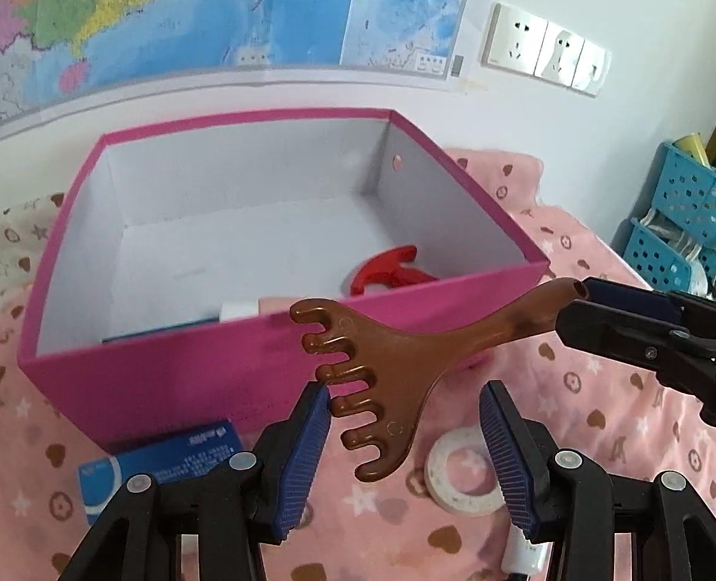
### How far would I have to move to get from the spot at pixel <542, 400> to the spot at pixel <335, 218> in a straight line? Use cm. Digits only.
26.0

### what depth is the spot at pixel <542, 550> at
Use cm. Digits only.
14.8

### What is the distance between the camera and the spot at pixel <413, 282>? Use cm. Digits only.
29.6

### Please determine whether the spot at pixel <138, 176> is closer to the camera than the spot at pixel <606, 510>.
No

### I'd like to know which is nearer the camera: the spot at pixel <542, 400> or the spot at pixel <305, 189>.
spot at pixel <542, 400>

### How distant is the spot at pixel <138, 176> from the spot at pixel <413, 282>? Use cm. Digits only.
27.4

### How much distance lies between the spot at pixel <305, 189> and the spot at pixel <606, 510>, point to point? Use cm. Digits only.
37.6

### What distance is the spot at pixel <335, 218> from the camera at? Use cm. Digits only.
37.5

